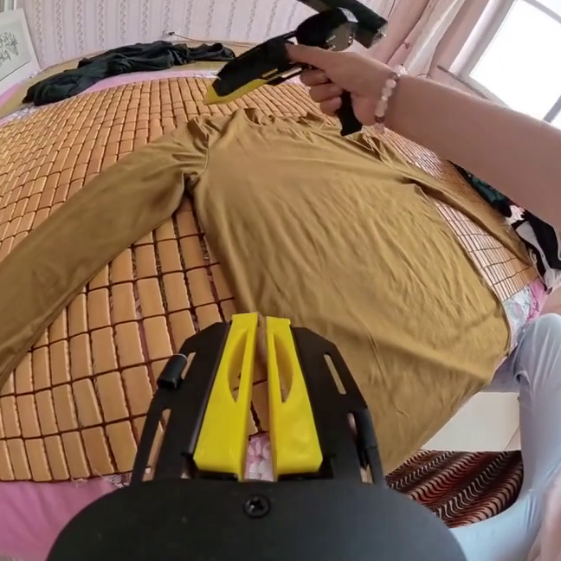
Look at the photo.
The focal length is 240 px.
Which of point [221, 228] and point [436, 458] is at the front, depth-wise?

Point [221, 228].

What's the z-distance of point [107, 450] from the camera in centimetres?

13.4 centimeters.

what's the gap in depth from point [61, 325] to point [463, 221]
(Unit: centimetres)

33.6 centimeters.

